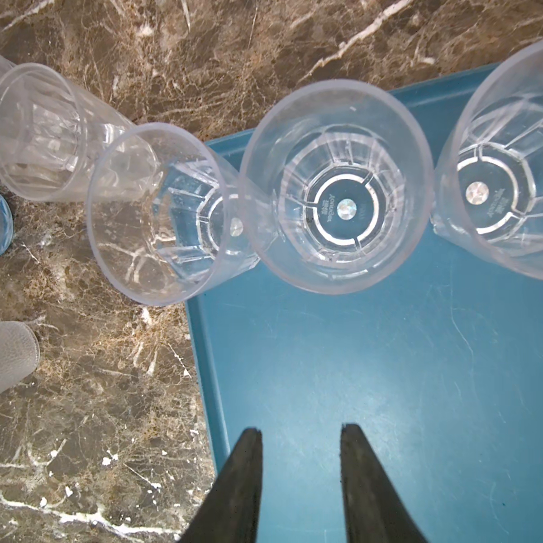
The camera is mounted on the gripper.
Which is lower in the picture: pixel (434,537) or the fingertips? pixel (434,537)
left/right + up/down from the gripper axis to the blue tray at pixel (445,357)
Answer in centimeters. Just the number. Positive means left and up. -10.0, -5.9
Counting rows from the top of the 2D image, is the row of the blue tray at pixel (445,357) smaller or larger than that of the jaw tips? smaller
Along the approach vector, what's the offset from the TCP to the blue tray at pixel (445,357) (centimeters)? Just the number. 10.4
